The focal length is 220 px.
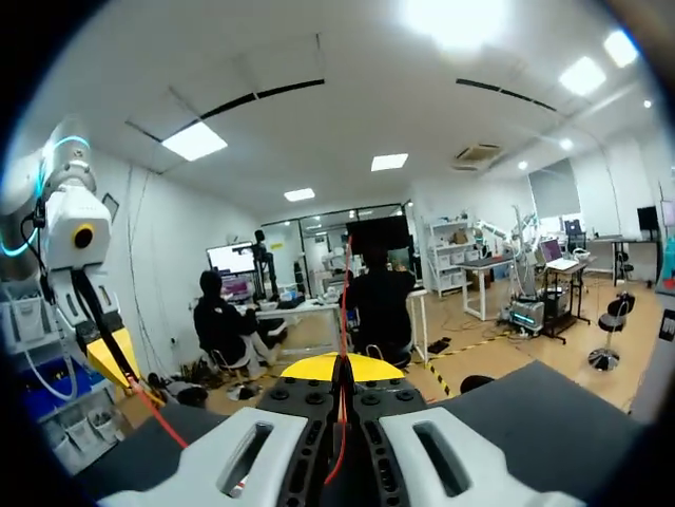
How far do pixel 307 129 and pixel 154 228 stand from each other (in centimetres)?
229.6

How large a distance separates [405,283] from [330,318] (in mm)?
739

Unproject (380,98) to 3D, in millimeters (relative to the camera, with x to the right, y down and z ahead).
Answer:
(371, -1599, 1796)

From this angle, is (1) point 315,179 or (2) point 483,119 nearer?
(2) point 483,119

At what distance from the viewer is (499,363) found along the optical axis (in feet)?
4.826

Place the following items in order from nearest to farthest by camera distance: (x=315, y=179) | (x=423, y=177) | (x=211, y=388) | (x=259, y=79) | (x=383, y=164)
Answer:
1. (x=259, y=79)
2. (x=211, y=388)
3. (x=383, y=164)
4. (x=315, y=179)
5. (x=423, y=177)

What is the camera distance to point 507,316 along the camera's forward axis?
2094 mm

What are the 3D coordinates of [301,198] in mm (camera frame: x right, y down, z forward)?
(-963, -1374, 4900)

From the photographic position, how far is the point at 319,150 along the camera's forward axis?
286.6 cm

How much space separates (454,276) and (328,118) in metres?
3.793

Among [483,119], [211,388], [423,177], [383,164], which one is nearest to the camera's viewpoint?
[211,388]

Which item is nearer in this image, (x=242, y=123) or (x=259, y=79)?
(x=259, y=79)

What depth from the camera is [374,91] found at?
167.1 centimetres

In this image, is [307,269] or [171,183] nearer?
[171,183]

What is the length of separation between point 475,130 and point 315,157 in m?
2.418

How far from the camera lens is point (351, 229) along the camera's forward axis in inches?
86.87

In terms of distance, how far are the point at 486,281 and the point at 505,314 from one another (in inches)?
83.45

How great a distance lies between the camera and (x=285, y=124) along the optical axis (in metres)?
2.052

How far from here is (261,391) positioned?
175.4 cm

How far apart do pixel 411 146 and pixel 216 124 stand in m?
2.690

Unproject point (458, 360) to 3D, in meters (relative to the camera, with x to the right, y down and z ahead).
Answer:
(1.104, 0.982, 1.768)

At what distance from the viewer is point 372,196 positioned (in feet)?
17.490

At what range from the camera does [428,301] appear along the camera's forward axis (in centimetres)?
401.8
